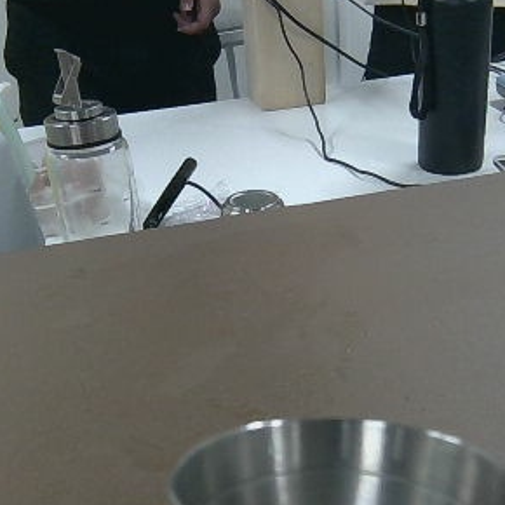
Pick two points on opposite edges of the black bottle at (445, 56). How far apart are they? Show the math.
True size ≈ 6.9 cm
Edges: (418, 55), (487, 59)
Size in the image = √((487 − 418)² + (59 − 55)²) = 69 px
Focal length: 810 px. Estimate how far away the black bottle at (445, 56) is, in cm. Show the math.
Depth = focal length × true size / size in the image = 810 × 6.9 / 69 = 81.0 cm
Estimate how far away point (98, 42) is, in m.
1.420
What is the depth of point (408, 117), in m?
1.059
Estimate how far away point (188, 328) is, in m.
0.421
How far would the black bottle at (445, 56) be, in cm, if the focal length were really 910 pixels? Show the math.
Depth = focal length × true size / size in the image = 910 × 6.9 / 69 = 91.0 cm
